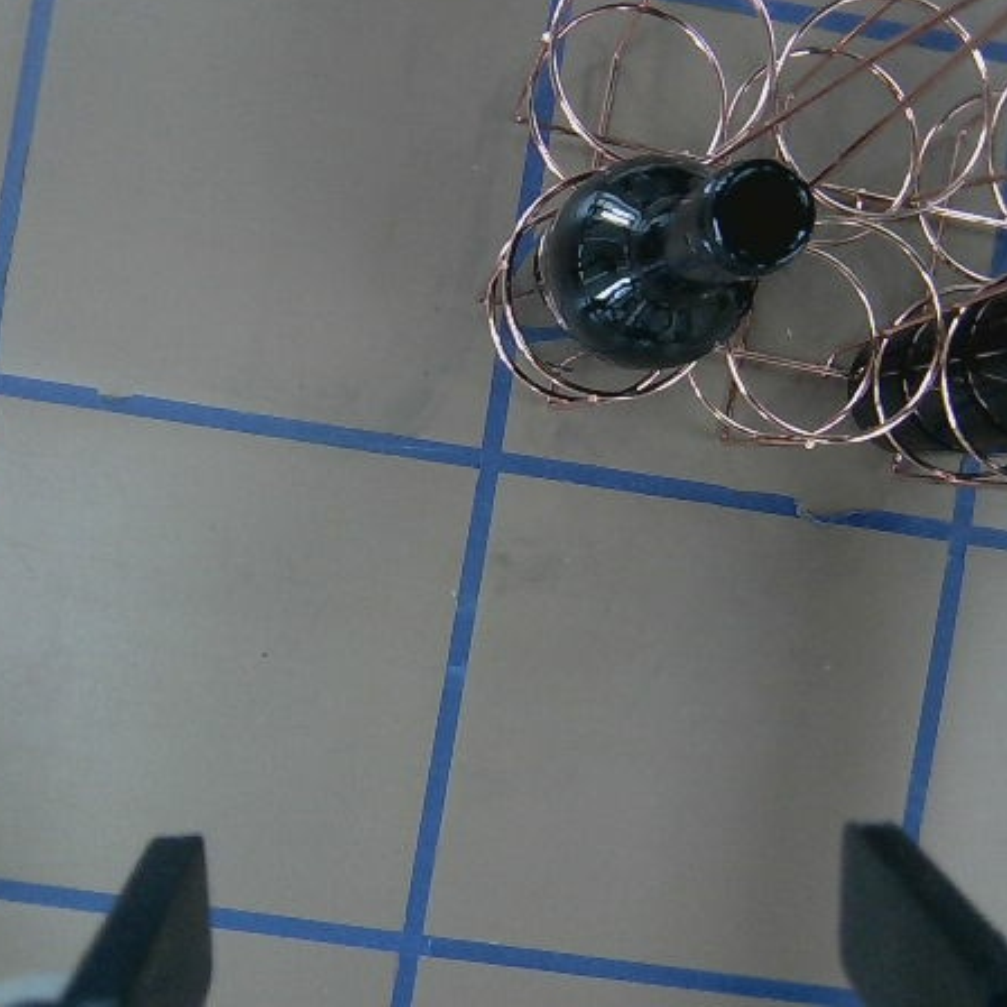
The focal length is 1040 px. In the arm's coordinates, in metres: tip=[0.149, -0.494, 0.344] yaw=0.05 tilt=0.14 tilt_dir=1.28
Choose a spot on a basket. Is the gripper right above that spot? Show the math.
Basket: at (772, 88)
Spot straight below the gripper: (435, 616)
Error right in the image ≈ 0.154 m
Error up in the image ≈ 0.242 m
Image right, in the arm's axes = (cos(yaw), sin(yaw)) = (cos(0.05), sin(0.05)) = (0.999, 0.050)
Image up, in the arm's axes = (-sin(yaw), cos(yaw)) = (-0.050, 0.999)
Move = error right × image right + error up × image up = 0.154 × (0.999, 0.050) + 0.242 × (-0.050, 0.999) = (0.142, 0.249) m
Target = tip + move = (0.149, -0.494) + (0.142, 0.249) = (0.291, -0.245) m
Length of the move = √(0.142² + 0.249²) = 0.287 m
Lined up (within 0.02 m)? 0.287 ≥ 0.02, so no
